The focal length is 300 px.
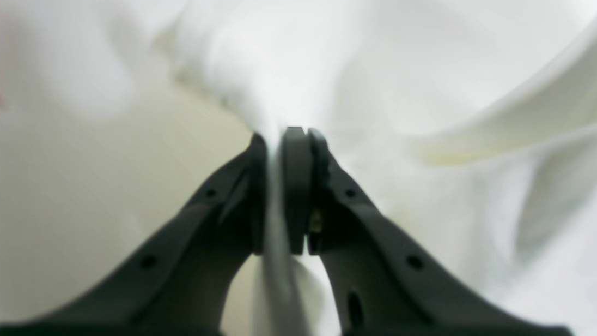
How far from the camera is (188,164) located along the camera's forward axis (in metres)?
0.189

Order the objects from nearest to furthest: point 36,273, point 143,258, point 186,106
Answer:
1. point 143,258
2. point 36,273
3. point 186,106

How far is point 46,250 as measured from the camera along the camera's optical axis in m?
0.154

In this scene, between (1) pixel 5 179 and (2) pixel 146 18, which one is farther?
(2) pixel 146 18

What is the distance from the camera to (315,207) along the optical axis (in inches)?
3.94

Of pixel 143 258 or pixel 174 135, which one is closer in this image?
pixel 143 258

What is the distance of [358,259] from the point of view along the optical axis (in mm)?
75

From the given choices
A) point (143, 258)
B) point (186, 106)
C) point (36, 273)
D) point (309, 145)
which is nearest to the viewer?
point (143, 258)

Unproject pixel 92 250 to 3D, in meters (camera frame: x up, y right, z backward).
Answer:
(-0.046, -0.115, -0.160)

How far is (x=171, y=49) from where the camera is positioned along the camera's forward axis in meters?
0.211

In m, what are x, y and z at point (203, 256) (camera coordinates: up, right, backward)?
(-0.021, -0.023, -0.071)

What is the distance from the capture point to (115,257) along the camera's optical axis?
0.162 metres

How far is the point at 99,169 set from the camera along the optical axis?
0.173m

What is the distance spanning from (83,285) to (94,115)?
10.2 centimetres

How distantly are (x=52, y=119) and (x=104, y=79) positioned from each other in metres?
0.040

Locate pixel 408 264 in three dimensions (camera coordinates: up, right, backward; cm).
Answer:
(-2.0, 2.3, -6.3)

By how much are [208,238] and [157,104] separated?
0.156m

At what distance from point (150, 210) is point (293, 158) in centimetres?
11.9

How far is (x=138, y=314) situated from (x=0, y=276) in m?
0.166

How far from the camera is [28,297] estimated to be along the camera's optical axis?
0.480 ft

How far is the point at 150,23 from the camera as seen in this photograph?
212 millimetres

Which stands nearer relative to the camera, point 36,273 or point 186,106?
point 36,273
